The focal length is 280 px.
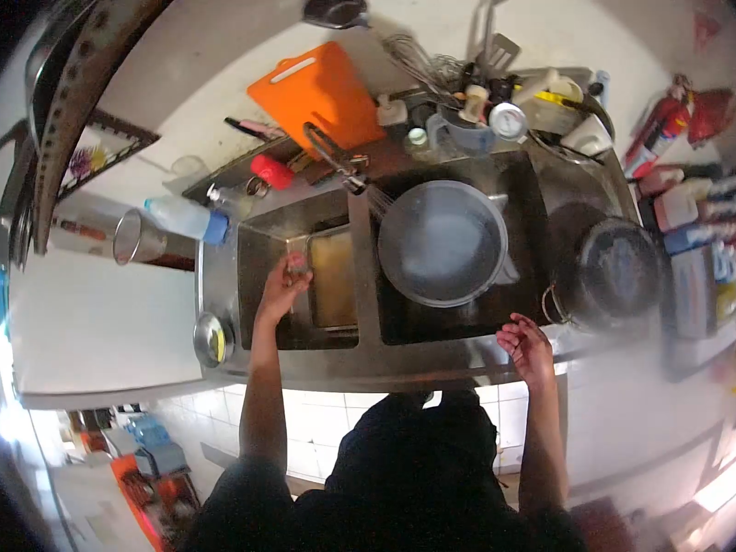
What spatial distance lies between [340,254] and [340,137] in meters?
0.496

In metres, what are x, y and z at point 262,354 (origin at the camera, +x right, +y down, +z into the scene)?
(-0.182, 0.135, 0.450)

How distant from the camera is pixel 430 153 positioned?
26.08 inches

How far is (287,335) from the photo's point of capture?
3.830 ft

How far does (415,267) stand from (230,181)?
0.715m

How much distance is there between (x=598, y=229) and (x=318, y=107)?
69.4cm

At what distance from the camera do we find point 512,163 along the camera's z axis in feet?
2.372

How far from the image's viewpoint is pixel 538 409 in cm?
39.4

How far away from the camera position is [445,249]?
0.785 meters

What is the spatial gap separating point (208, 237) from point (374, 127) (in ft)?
2.544

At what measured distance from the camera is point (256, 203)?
0.941 metres

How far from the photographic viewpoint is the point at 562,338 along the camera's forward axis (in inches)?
20.84

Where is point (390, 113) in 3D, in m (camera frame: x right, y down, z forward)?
(0.050, -0.403, 0.620)

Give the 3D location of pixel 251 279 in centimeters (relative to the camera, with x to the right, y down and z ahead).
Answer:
(-43.3, 1.4, 99.7)

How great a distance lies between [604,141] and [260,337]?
2.724ft

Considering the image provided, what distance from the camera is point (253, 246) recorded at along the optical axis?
3.330 feet

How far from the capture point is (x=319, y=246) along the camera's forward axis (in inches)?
44.38
